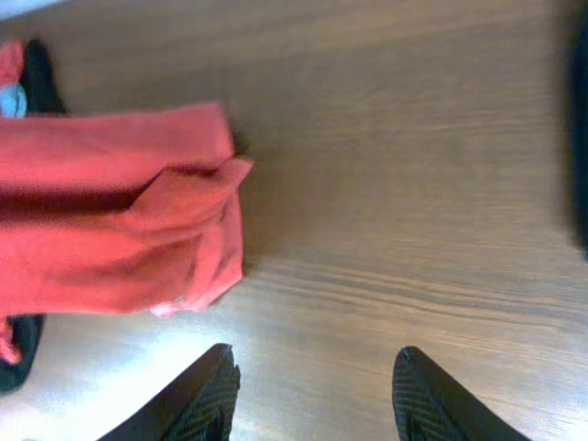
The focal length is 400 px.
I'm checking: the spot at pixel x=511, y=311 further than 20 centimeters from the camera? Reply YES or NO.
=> YES.
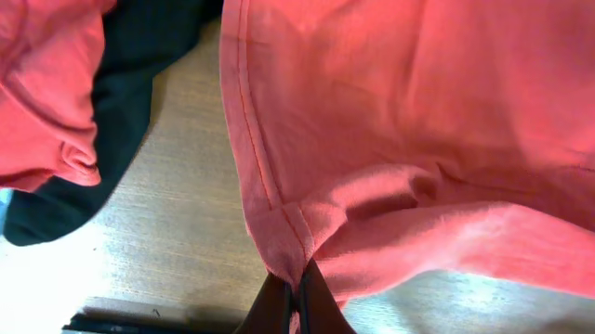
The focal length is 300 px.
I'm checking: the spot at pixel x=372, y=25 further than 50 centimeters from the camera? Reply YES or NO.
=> NO.
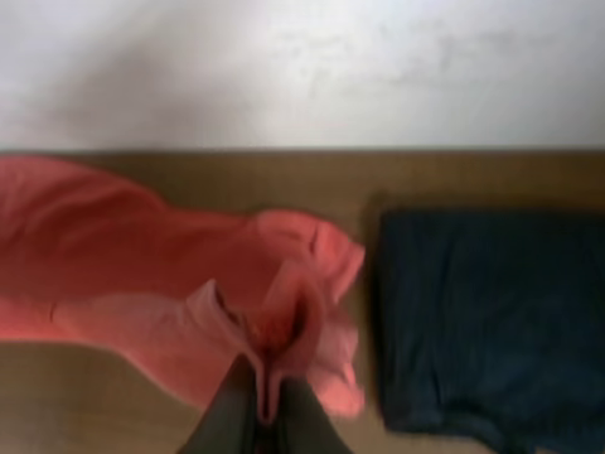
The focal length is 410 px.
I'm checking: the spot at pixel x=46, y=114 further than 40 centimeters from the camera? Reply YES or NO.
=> YES.
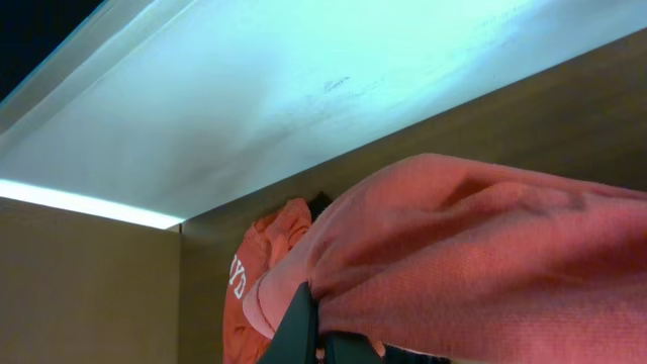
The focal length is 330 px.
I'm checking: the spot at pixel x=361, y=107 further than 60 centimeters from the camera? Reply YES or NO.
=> NO.
